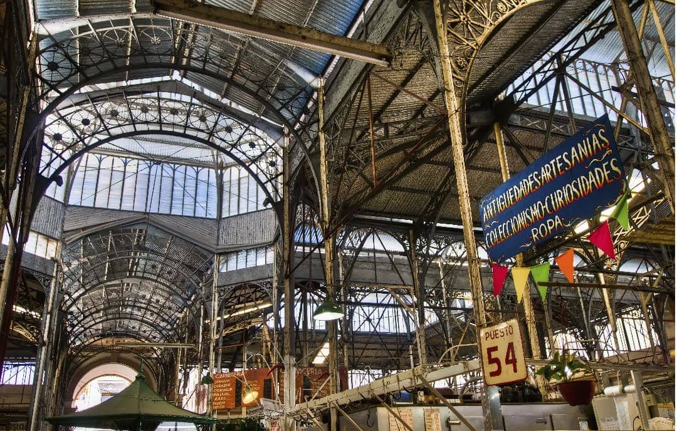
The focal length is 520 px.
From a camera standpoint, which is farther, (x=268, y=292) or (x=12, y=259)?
(x=268, y=292)

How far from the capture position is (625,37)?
677 cm

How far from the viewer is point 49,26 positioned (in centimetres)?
1536

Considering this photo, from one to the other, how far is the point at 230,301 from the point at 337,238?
1638cm

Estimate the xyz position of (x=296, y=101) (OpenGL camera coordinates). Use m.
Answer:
(-1.54, 4.17, -18.92)

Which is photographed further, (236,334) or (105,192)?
(236,334)

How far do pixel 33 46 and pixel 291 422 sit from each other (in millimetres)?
12928

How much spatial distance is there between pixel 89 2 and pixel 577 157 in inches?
572

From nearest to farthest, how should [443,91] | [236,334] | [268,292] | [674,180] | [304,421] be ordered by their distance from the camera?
1. [674,180]
2. [443,91]
3. [304,421]
4. [268,292]
5. [236,334]

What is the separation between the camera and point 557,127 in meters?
18.2

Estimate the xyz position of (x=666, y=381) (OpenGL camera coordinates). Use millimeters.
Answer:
(9371, -4744, -14844)

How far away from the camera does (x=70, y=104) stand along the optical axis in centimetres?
2000

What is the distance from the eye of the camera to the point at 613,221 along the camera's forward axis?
1445 cm

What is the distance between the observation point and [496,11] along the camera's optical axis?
937cm

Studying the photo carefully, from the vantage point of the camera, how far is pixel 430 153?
16.1m

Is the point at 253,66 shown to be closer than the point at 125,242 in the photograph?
Yes

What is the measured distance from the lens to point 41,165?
88.8ft

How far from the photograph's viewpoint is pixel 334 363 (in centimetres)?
1299

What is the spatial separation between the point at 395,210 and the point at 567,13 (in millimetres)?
10491

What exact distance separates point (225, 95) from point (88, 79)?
5316 mm

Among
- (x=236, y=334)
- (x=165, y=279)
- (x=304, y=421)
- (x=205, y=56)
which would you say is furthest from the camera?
(x=236, y=334)

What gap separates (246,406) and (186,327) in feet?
54.1

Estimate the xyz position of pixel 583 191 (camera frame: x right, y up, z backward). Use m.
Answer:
(3.29, 0.32, -6.96)
